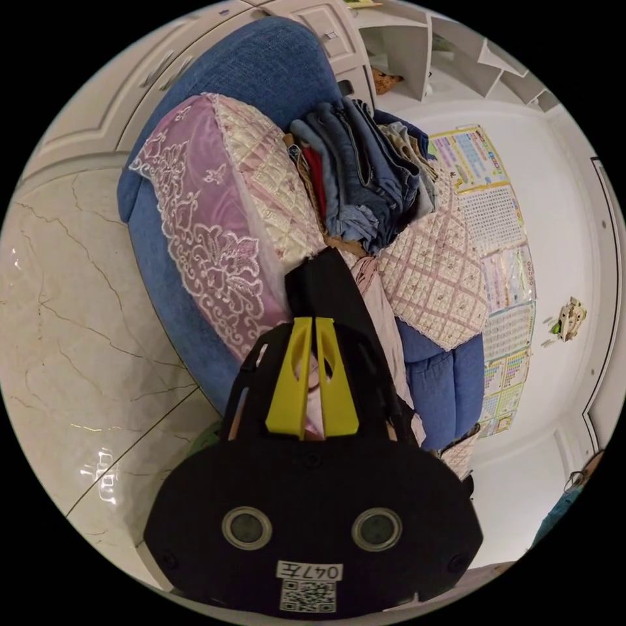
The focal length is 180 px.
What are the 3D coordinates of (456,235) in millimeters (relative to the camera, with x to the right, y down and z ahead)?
(1859, -1122, 1874)

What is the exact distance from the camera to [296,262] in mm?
695

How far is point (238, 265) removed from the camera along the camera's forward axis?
61.1 cm

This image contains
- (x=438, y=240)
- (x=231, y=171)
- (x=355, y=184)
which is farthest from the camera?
(x=438, y=240)

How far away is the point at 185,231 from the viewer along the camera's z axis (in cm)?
61.9

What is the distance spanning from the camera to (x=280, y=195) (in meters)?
0.70

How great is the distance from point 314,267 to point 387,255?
165.9 centimetres

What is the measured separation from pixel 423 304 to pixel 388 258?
718 millimetres

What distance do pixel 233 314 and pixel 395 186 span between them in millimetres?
1128

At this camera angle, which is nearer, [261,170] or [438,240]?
[261,170]

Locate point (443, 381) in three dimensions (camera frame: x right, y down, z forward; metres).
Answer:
(2.035, 0.994, 2.463)

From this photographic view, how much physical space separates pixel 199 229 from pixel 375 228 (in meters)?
1.25

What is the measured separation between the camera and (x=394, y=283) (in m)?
2.11

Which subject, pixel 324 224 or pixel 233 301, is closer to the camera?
pixel 233 301

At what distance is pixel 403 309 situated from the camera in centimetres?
217.2

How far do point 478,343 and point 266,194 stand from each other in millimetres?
3480

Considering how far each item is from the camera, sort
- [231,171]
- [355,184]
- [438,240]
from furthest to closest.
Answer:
[438,240], [355,184], [231,171]

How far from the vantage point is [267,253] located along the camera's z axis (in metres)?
0.61

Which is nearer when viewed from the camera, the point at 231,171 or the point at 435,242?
the point at 231,171

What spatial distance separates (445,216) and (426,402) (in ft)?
9.26

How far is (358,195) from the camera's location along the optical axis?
2.887 ft

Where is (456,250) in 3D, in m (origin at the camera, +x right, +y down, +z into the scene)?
(1.838, -0.912, 1.905)

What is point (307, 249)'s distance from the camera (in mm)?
769
